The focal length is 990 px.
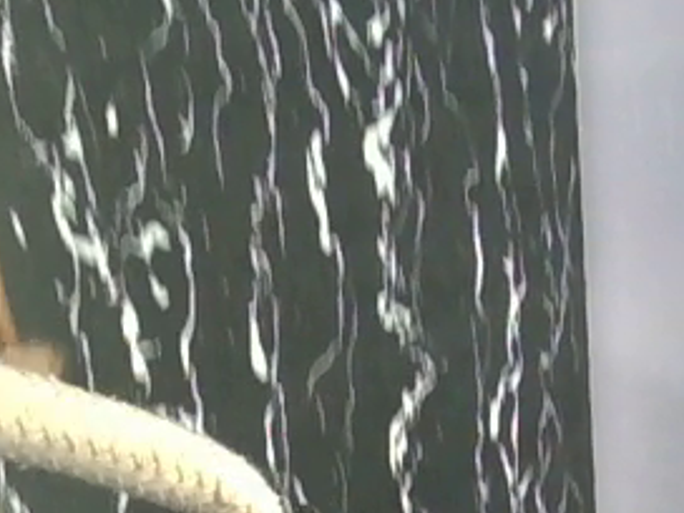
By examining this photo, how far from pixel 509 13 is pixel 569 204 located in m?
0.141

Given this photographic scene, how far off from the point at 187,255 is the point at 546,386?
13.48 inches

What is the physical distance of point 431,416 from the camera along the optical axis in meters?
0.549

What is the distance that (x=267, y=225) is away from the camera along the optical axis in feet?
1.443

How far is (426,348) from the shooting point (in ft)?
1.784

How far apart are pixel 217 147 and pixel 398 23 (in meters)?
0.151

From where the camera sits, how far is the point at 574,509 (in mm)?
707

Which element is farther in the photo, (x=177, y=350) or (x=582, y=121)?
(x=582, y=121)

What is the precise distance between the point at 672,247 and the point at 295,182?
1.229 ft

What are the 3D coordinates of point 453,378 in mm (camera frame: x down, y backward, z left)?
(71, -569, -64)

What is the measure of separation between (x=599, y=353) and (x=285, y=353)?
369mm

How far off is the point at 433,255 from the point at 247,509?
1.448ft

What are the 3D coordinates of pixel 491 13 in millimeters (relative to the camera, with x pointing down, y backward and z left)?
(-138, -599, -85)

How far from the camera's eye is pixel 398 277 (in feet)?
1.714

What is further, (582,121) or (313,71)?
(582,121)

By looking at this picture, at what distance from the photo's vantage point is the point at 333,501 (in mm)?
477

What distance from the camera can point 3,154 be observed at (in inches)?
13.06

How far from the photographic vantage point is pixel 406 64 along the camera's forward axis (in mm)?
528

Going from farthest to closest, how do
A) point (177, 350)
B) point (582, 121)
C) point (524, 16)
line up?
point (582, 121), point (524, 16), point (177, 350)

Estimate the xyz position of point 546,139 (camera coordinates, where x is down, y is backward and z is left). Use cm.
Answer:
(-7.3, -65.7, -13.0)

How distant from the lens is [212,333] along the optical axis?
1.351 ft

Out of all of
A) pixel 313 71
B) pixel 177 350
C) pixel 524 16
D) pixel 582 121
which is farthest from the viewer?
pixel 582 121
